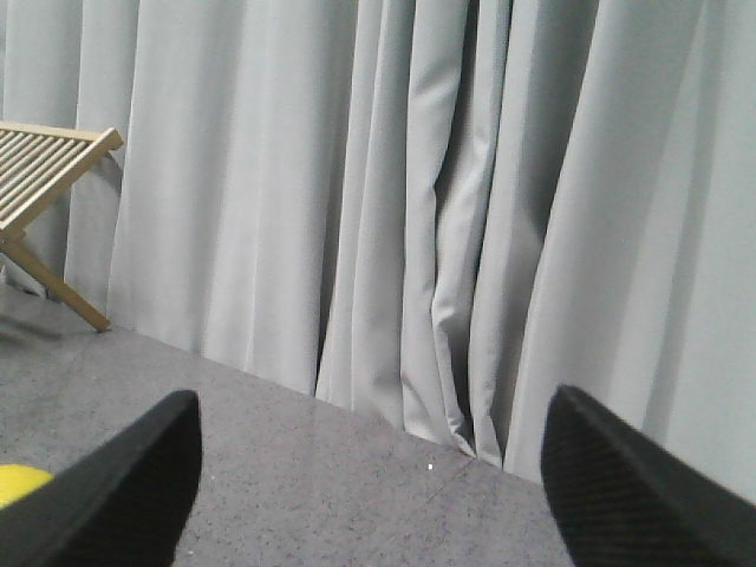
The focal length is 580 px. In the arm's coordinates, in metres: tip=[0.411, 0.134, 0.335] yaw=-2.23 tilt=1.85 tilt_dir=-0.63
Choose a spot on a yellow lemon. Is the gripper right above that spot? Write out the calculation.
Yellow lemon: at (19, 478)
Spot straight below the gripper: below the picture
Gap right in the picture ≈ -0.179 m
Gap up in the picture ≈ 0.177 m
Picture right, in the arm's axes = (cos(yaw), sin(yaw)) = (cos(-2.23), sin(-2.23)) = (-0.612, -0.790)
Picture up, in the arm's axes = (-sin(yaw), cos(yaw)) = (0.790, -0.612)
Move = gap right × picture right + gap up × picture up = -0.179 × (-0.612, -0.790) + 0.177 × (0.790, -0.612) = (0.249, 0.033) m
Target = tip + move = (0.411, 0.134) + (0.249, 0.033) = (0.660, 0.167) m
Length of the move = √(0.249² + 0.033²) = 0.251 m
Lined up (within 0.02 m)? 0.251 ≥ 0.02, so no
